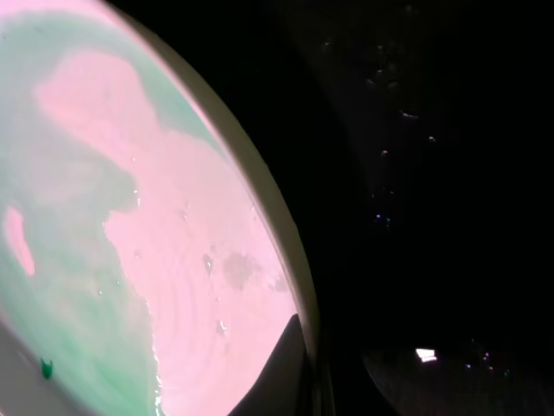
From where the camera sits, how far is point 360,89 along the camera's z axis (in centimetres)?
7.7

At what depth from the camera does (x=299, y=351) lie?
74 millimetres

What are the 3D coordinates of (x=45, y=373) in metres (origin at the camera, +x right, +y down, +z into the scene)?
(-0.103, 0.074, 0.175)

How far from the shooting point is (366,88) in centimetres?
7.6

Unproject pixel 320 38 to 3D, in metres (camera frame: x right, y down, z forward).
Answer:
(0.009, -0.035, 0.078)

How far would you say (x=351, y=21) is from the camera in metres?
0.073

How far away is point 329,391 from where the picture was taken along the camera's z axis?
61 millimetres

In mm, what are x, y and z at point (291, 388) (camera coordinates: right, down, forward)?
(3, 30, 62)

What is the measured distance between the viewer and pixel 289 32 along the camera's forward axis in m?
0.081

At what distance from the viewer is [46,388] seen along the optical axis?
17.5 centimetres

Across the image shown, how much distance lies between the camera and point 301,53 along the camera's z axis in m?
0.081

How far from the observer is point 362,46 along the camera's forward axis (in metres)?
0.074
